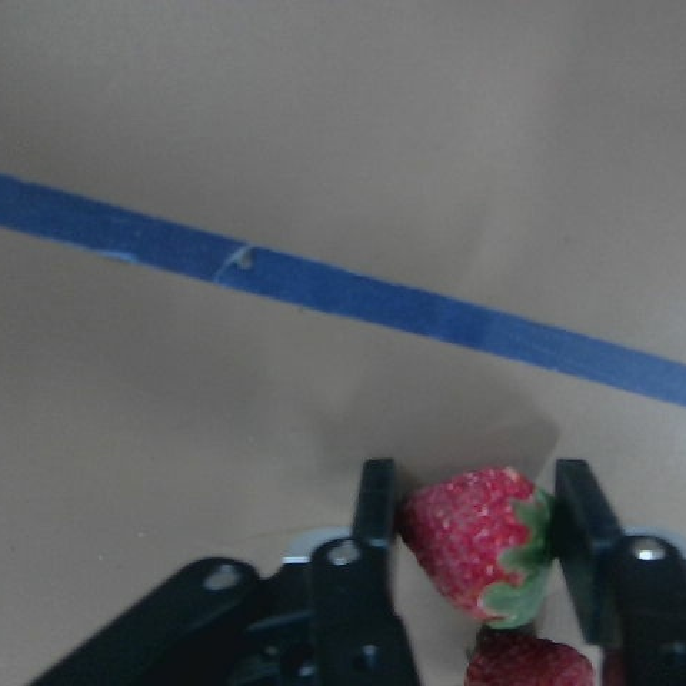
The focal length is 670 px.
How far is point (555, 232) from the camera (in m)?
0.13
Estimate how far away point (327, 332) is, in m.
0.13
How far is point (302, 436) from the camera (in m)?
0.14
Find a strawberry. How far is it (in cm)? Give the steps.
Pixel: (476, 528)
Endpoints: (475, 472), (475, 616)
Span in the image = 616 - 472 = 144 px
True span: about 2.9 cm
Distance from the camera = focal length * true span / span in the image = 670 * 2.9 / 144 = 13.5 cm
